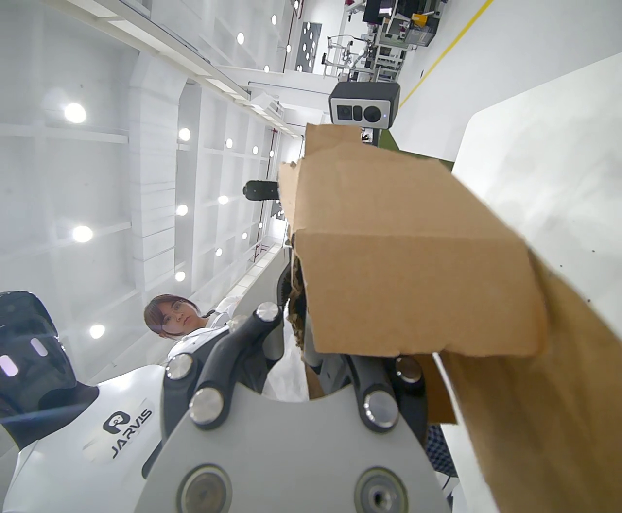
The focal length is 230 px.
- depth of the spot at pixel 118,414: 0.31 meters.
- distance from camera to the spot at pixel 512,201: 0.34 meters.
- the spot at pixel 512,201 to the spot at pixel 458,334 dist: 0.40 meters.
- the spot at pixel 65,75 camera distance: 2.70 meters.
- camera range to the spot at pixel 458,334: 0.06 meters.
